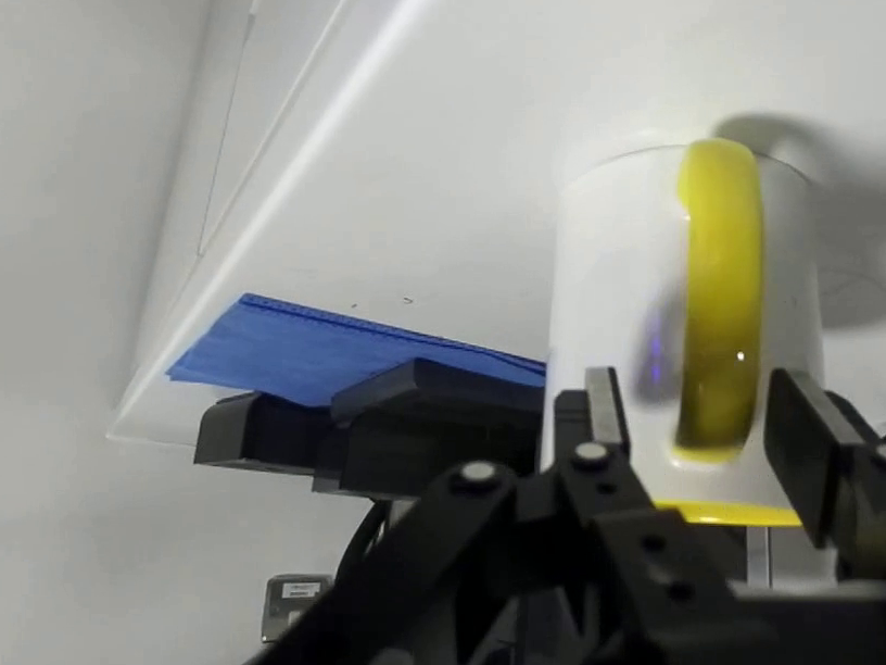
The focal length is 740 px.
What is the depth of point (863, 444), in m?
0.131
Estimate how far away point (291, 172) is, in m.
0.239
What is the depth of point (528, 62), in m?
0.176
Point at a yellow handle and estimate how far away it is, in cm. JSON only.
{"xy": [720, 295], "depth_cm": 16.4}
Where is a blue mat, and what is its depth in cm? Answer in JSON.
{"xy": [355, 349], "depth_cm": 43.8}
